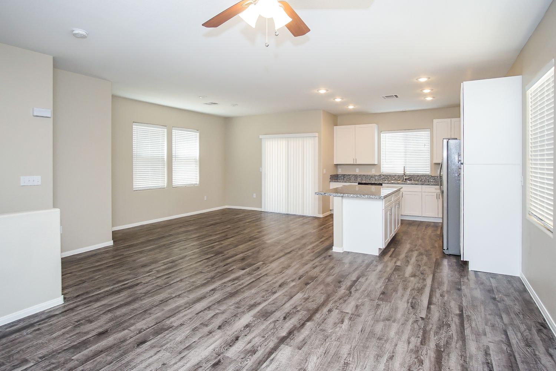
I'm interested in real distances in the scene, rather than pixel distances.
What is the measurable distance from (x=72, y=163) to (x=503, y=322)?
17.4 ft

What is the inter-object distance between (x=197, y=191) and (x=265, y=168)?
1.86 meters

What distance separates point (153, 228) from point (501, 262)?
5721 mm

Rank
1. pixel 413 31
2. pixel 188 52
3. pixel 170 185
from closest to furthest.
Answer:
pixel 413 31
pixel 188 52
pixel 170 185

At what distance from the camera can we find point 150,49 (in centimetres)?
358

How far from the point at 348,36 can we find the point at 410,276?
2714 millimetres

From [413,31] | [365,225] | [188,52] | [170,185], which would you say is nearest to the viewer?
[413,31]

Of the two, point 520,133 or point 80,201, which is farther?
point 80,201

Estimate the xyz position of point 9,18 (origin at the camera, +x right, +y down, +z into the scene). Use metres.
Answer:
(-2.45, -1.52, 2.85)

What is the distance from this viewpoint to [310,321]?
2.55 metres

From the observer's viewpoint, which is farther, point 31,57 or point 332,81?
point 332,81

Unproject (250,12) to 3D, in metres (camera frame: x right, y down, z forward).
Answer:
(-0.19, -1.19, 2.16)

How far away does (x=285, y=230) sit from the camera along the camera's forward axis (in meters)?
5.98

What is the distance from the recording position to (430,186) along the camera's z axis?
6945 mm

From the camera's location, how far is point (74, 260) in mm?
4215

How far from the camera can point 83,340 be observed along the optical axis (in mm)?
2295

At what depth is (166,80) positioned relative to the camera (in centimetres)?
485

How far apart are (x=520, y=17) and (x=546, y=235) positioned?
6.36 ft

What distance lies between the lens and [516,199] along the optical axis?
3.50 m

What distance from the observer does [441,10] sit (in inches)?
106

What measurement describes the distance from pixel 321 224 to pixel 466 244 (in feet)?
10.5

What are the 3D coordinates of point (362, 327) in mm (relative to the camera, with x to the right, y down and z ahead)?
(659, 1112, 2449)

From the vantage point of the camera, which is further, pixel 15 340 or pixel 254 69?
pixel 254 69
